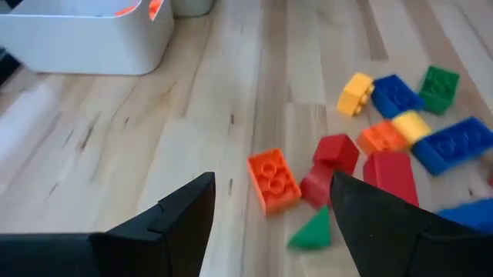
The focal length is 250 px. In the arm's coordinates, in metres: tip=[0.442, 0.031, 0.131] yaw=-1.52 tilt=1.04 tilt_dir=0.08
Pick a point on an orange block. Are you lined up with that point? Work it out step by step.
Orange block: pixel (274, 178)
Where the gripper would land if it went straight down: (270, 255)
Error right in the picture ≈ 0.007 m
Error up in the picture ≈ 0.054 m
Picture right, in the arm's axes = (cos(yaw), sin(yaw)) = (cos(-1.52), sin(-1.52)) = (0.051, -0.999)
Picture up, in the arm's axes = (-sin(yaw), cos(yaw)) = (0.999, 0.051)
Move = error right * picture right + error up * picture up = 0.007 * (0.051, -0.999) + 0.054 * (0.999, 0.051) = (0.054, -0.004) m
New position = tip + move = (0.442, 0.031) + (0.054, -0.004) = (0.496, 0.027) m
Distance to move = sqrt(0.054^2 + (-0.004)^2) = 0.054 m
Lined up (within 0.02 m)? 0.054 >= 0.02, so no
